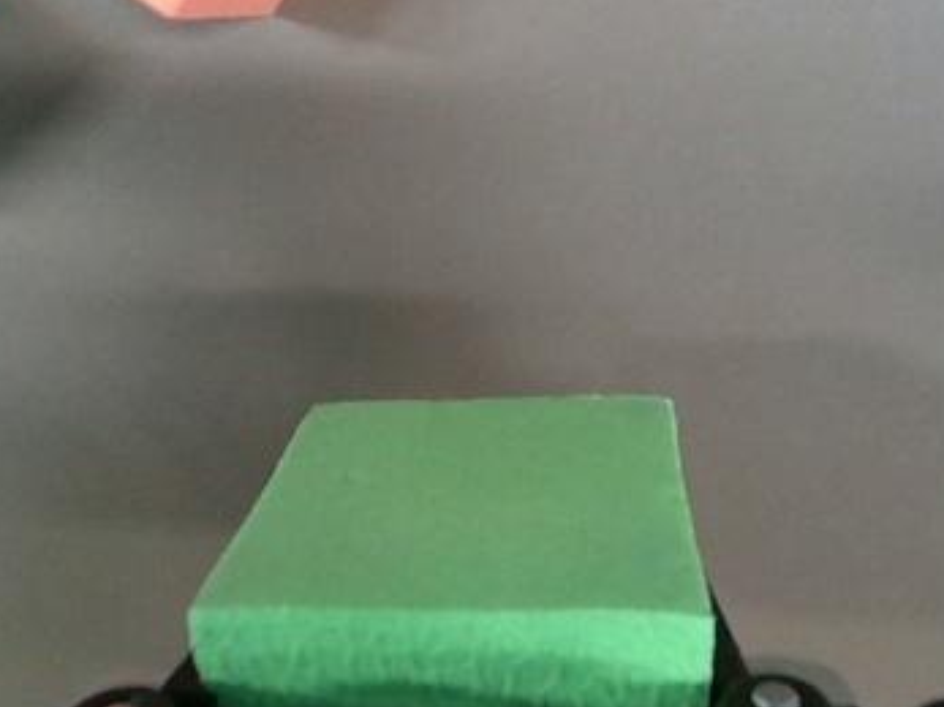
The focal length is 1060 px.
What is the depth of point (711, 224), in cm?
27.4
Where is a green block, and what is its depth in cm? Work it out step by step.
Position in the image: (450, 626)
Edges: (191, 637), (711, 624)
Size in pixels = sqrt((711 - 191)**2 + (637 - 624)**2) = 520 px
True size ~ 5.9 cm
Distance from the camera = focal length * true size / size in pixels = 1060 * 5.9 / 520 = 12.0 cm
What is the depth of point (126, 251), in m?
0.297
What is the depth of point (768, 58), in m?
0.264
